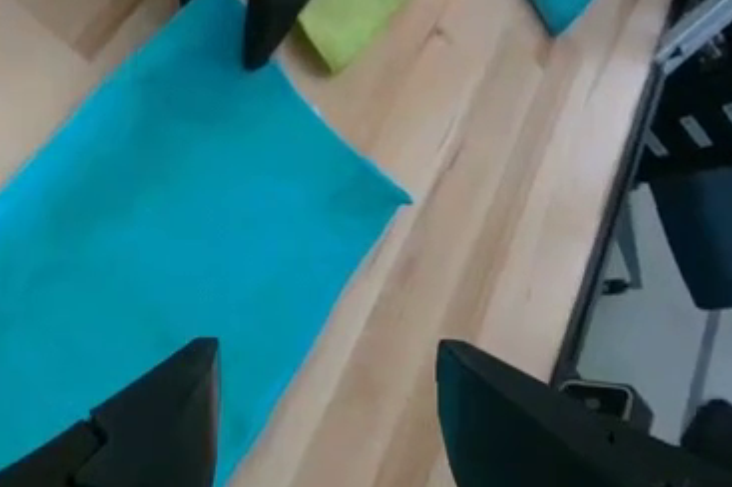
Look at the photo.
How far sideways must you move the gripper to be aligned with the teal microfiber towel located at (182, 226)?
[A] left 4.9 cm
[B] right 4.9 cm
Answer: [A]
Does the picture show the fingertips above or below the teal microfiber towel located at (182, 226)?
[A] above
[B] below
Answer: [B]
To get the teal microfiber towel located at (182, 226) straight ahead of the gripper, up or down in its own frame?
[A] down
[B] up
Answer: [A]
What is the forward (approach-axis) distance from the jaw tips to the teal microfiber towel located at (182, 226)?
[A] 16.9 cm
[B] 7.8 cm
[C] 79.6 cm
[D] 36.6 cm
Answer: [A]
